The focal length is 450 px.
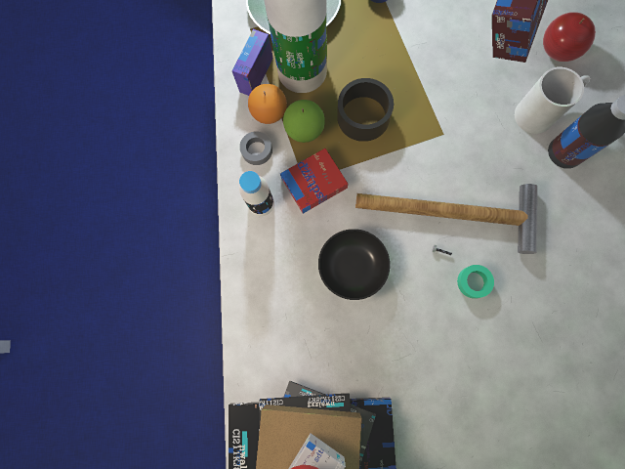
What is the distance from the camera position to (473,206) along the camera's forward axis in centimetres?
71.9

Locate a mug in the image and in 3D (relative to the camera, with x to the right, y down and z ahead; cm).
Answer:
[558,90], at (40.1, -23.5, 73.2)

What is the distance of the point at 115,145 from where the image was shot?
153.2 cm

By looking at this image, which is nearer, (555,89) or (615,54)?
(555,89)

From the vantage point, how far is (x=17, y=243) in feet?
4.820

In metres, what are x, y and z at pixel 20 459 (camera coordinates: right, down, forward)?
(-0.863, 0.666, 1.327)

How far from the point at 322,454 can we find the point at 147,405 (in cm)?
97.5

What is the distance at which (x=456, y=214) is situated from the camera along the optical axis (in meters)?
0.717

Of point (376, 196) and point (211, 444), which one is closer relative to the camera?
point (376, 196)

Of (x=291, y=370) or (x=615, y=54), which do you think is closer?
(x=291, y=370)

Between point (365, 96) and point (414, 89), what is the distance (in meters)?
0.087

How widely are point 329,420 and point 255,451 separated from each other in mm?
139

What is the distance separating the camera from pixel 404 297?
0.714 metres

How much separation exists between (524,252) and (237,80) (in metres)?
0.548

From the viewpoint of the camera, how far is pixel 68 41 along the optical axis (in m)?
1.625

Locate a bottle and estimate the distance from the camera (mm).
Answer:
(256,193), 656 mm

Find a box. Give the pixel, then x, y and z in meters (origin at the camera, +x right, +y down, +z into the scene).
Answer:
(253,63), at (-0.097, -0.281, 0.736)

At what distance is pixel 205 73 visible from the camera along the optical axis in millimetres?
1578

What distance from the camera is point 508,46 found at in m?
0.498

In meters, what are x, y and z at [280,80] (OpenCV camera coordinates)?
(-0.056, -0.274, 0.798)
